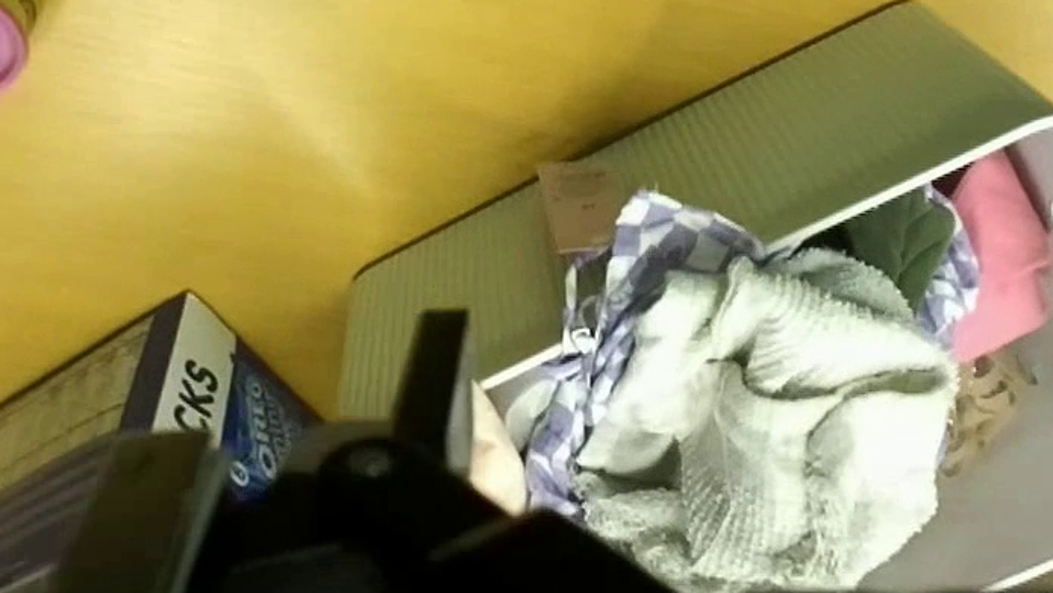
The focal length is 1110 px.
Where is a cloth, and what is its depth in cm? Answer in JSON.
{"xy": [759, 455], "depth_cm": 47.0}
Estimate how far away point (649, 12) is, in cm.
57.8
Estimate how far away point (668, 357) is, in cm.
46.7
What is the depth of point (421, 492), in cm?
10.9
